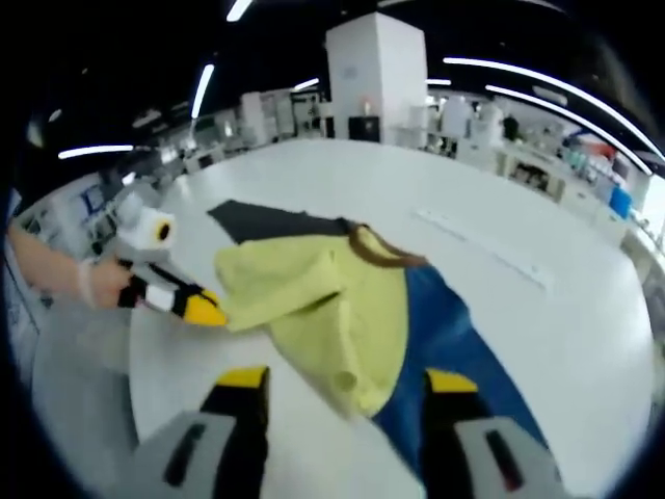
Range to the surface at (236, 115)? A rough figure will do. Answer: 417 cm
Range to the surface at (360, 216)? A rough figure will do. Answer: 42 cm
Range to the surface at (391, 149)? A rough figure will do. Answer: 98 cm
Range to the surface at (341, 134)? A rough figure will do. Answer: 281 cm
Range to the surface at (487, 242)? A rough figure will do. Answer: 33 cm
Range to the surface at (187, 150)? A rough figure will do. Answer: 391 cm
